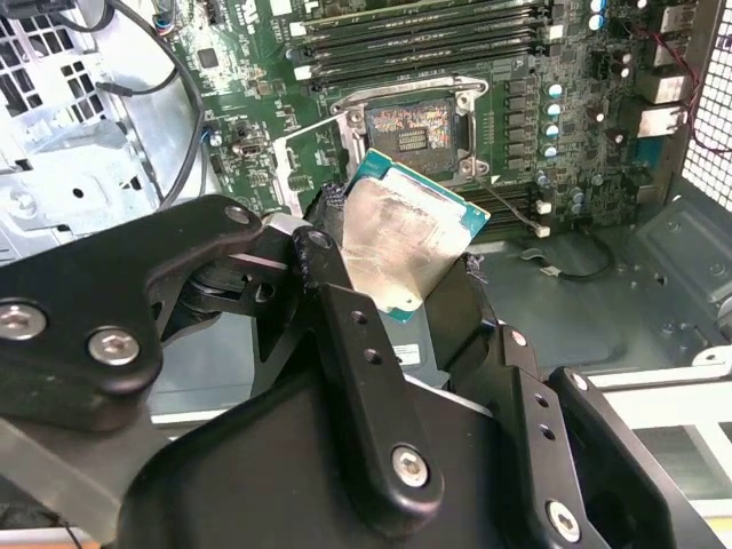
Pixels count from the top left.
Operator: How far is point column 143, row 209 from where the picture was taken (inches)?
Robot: 10.0 in.
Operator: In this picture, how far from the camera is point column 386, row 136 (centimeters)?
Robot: 30.6 cm.
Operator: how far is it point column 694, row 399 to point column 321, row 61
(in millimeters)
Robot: 283 mm.
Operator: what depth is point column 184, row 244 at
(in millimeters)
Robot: 86 mm.
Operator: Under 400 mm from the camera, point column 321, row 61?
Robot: Yes.
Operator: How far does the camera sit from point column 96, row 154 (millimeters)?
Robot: 236 mm.
